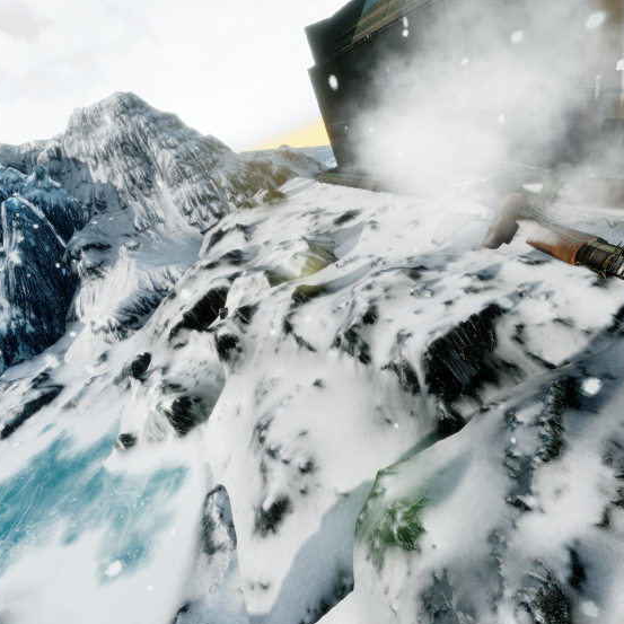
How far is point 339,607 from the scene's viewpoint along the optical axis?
2.73 meters

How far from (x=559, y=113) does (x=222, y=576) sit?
6.93m

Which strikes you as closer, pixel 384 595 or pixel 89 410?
pixel 384 595

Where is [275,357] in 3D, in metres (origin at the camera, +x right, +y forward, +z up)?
(-0.48, 4.93, -0.62)

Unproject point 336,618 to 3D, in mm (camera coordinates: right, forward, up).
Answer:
(194, 2696, -2367)

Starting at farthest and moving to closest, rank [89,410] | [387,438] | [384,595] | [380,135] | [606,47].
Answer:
[380,135]
[89,410]
[606,47]
[387,438]
[384,595]

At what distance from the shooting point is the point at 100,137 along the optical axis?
1387cm

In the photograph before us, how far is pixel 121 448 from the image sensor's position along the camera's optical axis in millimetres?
5463

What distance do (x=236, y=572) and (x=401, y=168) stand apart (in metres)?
8.40

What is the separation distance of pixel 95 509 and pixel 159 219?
10007mm

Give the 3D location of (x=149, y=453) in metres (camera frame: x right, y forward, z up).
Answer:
(-2.40, 5.39, -2.10)

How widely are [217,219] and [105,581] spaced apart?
34.7 feet

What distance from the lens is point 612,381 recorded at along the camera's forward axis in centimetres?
270

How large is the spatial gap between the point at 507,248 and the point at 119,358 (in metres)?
8.21

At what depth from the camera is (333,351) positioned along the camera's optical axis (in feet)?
13.8

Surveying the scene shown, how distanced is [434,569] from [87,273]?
1229cm

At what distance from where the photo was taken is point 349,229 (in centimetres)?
752

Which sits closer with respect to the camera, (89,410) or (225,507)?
(225,507)

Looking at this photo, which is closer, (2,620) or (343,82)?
(2,620)

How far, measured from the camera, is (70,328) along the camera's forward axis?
35.5 ft

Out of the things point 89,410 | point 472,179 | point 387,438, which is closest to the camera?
point 387,438

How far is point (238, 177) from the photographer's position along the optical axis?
13.3 metres

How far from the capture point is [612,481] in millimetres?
2050
